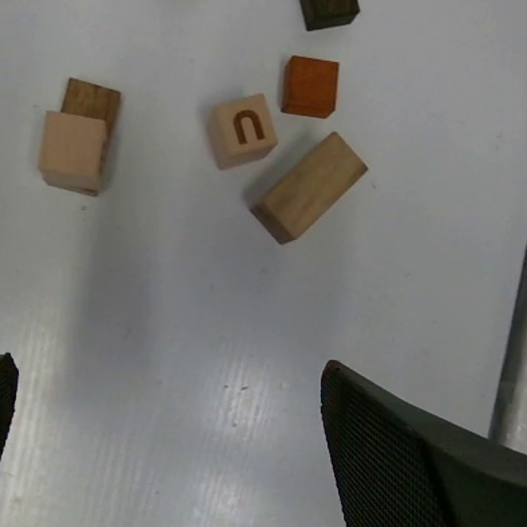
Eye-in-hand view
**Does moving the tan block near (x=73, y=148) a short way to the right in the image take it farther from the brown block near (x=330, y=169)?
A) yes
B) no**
B) no

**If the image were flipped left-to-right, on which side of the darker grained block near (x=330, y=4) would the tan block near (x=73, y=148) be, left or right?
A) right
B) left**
A) right

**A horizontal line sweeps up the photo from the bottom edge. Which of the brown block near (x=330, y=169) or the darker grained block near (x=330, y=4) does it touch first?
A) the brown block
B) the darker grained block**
A) the brown block

